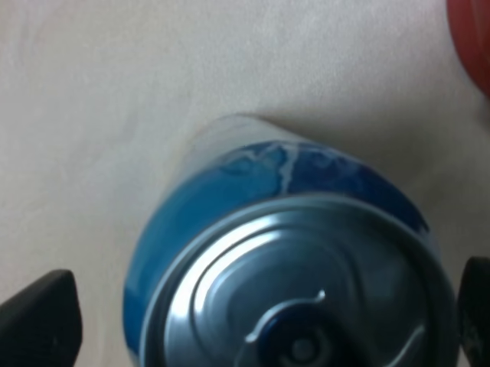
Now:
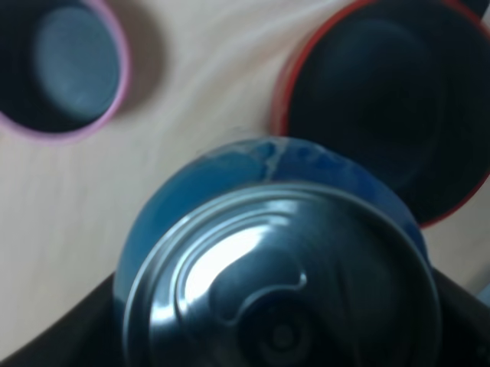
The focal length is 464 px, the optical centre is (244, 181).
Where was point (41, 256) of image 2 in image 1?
[94, 126]
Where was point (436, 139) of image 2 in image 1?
out of view
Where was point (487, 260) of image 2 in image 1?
out of view
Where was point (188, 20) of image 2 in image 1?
out of view
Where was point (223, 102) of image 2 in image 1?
out of view
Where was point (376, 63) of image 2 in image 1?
out of view
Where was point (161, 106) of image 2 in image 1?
out of view
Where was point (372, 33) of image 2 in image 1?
out of view
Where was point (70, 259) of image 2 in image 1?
[133, 138]
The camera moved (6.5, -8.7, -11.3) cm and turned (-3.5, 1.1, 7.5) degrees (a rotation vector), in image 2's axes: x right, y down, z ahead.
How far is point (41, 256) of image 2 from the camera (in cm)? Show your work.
Match in image 1: (94, 126)
Lens distortion: small
With the camera's turn undone = (94, 126) rotated by (3.5, -1.1, -7.5) degrees = (75, 118)
Parallax in y = 118 − 256 = -138 px
Pixels from centre = 118 − 181 = -63 px
Depth = (focal length × move down − pixels from centre × move ahead) / parallax = (464 × (-8.7) − (-63) × (-11.3)) / (-138) = (-4036.8 − 711.9) / (-138) = -4748.7 / (-138) = 34.4 cm
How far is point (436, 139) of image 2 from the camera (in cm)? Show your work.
Match in image 1: out of view, so can't triangulate
Depth by eye ≈ 35.2 cm
